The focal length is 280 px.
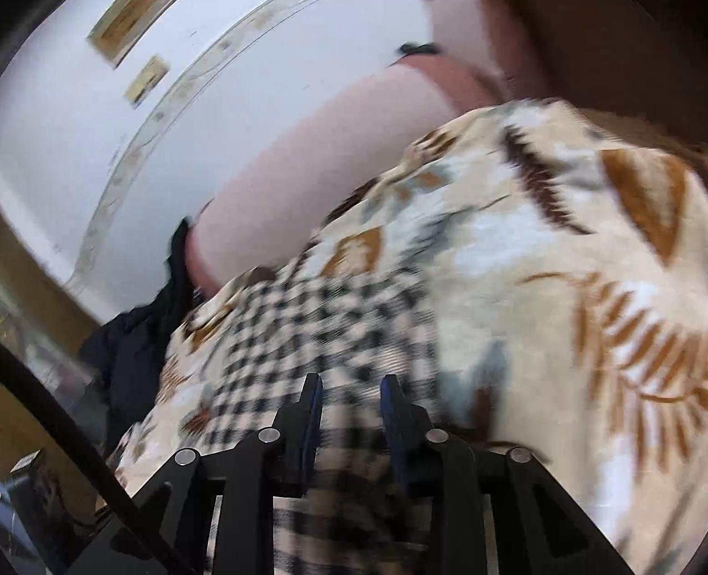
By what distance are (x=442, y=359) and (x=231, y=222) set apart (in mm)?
538

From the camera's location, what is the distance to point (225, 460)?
6.6 cm

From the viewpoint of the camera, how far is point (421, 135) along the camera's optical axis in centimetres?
44.5

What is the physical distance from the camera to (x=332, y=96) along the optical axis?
0.638 metres

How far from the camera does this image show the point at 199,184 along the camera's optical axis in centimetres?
75.0

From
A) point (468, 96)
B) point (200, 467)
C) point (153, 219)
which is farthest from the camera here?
point (153, 219)

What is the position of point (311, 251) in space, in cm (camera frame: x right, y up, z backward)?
(-7.8, 6.6, -50.8)

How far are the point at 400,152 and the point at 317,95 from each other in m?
0.378

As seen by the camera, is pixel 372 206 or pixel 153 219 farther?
pixel 153 219

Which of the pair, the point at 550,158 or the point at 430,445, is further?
the point at 550,158

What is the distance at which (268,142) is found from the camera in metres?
0.703

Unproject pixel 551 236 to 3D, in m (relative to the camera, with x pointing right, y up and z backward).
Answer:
(0.168, 0.047, -0.193)

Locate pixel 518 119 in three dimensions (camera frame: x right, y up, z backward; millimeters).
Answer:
(227, 237, -287)

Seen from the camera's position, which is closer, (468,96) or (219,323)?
(468,96)

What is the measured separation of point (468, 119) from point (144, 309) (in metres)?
0.900

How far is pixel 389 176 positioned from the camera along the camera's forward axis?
1.527 ft

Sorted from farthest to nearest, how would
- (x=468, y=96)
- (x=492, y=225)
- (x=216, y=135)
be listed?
(x=216, y=135) > (x=468, y=96) > (x=492, y=225)

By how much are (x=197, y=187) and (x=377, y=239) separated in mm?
705

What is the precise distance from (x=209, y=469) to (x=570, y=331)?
182mm

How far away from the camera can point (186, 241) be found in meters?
0.657

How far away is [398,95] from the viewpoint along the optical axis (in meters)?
0.441

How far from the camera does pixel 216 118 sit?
0.641m

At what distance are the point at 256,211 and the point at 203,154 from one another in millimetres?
387
